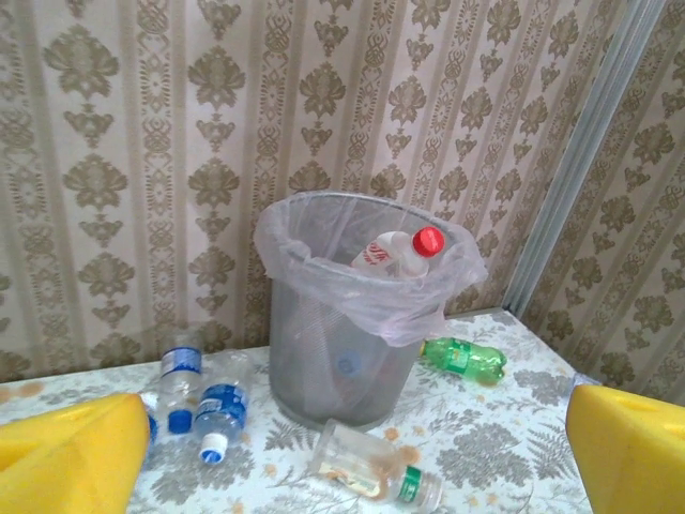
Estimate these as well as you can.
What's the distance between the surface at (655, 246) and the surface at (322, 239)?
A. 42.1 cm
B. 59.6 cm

B. 59.6 cm

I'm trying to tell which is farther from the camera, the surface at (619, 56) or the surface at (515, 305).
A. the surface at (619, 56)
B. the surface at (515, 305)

B. the surface at (515, 305)

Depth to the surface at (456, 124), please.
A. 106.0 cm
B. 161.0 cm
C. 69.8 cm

C. 69.8 cm

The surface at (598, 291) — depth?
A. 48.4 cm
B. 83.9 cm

B. 83.9 cm

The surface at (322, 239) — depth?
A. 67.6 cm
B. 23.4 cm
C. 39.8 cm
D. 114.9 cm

A. 67.6 cm

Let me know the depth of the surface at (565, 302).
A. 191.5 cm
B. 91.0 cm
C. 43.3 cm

B. 91.0 cm

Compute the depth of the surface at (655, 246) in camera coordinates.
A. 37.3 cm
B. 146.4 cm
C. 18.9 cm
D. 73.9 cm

D. 73.9 cm

